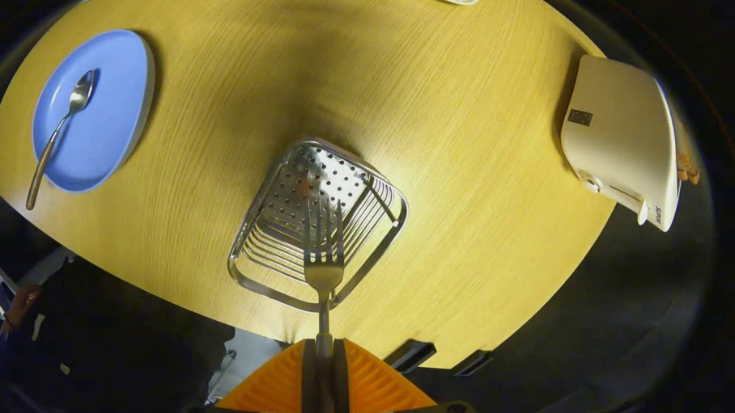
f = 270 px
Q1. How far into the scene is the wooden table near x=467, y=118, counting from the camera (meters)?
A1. The wooden table near x=467, y=118 sits about 0.210 meters away.

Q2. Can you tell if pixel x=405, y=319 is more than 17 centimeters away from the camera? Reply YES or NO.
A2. YES

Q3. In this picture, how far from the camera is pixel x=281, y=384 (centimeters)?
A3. The camera is 7.7 centimeters from pixel x=281, y=384.

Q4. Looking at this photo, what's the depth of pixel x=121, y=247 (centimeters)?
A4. It's 20.5 centimeters away.

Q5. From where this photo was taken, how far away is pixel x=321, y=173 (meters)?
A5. 0.198 meters.

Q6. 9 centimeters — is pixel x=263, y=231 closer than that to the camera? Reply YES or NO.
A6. NO

